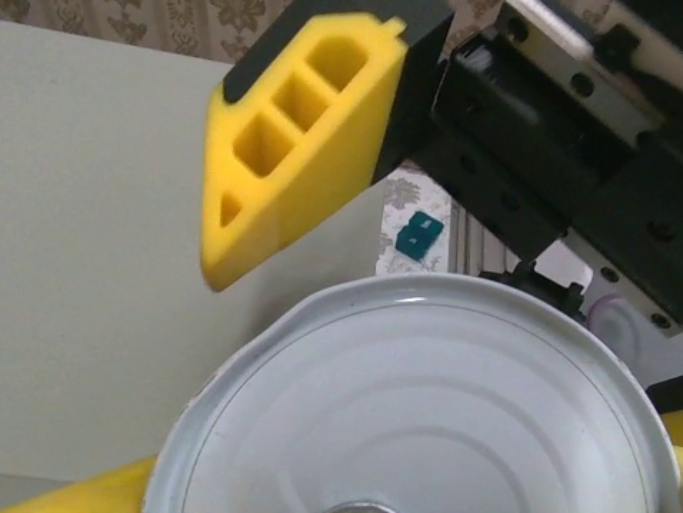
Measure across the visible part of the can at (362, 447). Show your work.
Actual size ≈ 7.0 cm
Edges: (165, 447), (670, 447)
Size in the image = 670 − 165 = 505 px
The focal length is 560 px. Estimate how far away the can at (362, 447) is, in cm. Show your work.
Distance from the camera = focal length × actual size ÷ size in the image = 560 × 7.0 ÷ 505 = 7.8 cm
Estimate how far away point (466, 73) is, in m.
0.141
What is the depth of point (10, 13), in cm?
69.3
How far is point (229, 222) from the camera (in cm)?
11.4
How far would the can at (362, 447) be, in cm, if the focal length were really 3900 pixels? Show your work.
Distance from the camera = focal length × actual size ÷ size in the image = 3900 × 7.0 ÷ 505 = 54.1 cm
